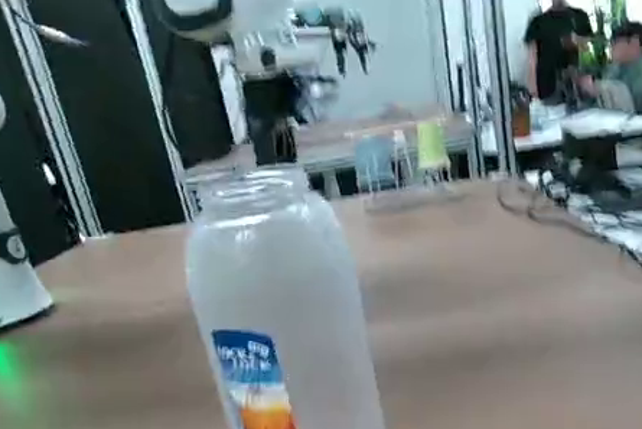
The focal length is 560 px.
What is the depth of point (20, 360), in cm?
73.4
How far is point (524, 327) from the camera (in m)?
0.628
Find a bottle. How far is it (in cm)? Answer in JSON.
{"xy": [270, 269], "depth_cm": 26.6}
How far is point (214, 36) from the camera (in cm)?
63.3
